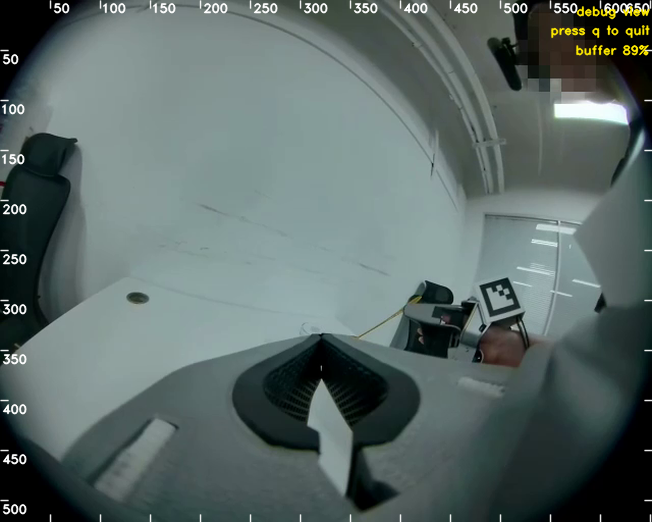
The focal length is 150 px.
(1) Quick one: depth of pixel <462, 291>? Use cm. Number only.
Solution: 161.0
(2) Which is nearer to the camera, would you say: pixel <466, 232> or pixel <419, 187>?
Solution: pixel <419, 187>
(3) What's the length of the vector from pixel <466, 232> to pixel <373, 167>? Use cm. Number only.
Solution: 209.5
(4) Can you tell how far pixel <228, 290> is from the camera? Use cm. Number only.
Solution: 50.0
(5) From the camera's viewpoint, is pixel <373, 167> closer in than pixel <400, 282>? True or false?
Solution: True
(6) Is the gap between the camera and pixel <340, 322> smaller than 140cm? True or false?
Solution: True
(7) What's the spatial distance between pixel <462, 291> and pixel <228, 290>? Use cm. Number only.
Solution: 242.6
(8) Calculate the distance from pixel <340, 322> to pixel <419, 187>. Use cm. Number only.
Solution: 112.0
